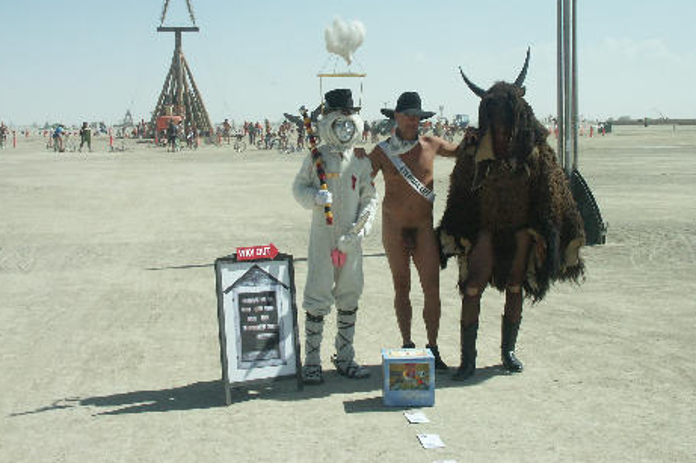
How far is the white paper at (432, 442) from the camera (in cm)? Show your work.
Edge pixels: (418, 441), (443, 441)
Actual span ≈ 12.9 cm
Span in pixels = 443 - 418 = 25 px
Focal length ≈ 1050 px
Depth = focal length * actual span / span in pixels = 1050 * 12.9 / 25 = 541.8 cm
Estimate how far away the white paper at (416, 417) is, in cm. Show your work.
Edge pixels: (404, 417), (428, 417)
Actual span ≈ 13.0 cm
Span in pixels = 428 - 404 = 24 px
Depth = focal length * actual span / span in pixels = 1050 * 13.0 / 24 = 568.8 cm
